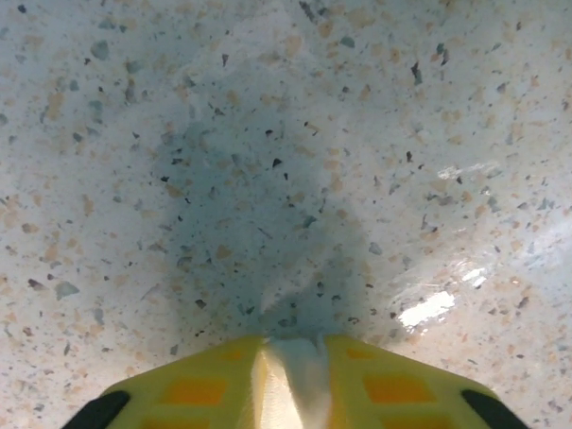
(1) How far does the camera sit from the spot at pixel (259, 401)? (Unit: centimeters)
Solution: Approx. 8.2 centimeters
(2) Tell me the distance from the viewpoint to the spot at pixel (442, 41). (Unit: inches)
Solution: Approx. 3.1 inches
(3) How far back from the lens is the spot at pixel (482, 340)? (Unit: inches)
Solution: Approx. 3.8 inches
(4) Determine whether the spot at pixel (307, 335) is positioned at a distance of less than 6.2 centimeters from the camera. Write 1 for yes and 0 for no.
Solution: 0
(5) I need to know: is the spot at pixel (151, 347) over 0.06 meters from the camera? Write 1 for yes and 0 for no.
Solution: 1
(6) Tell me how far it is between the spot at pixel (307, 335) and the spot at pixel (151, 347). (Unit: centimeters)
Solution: Approx. 3.9 centimeters
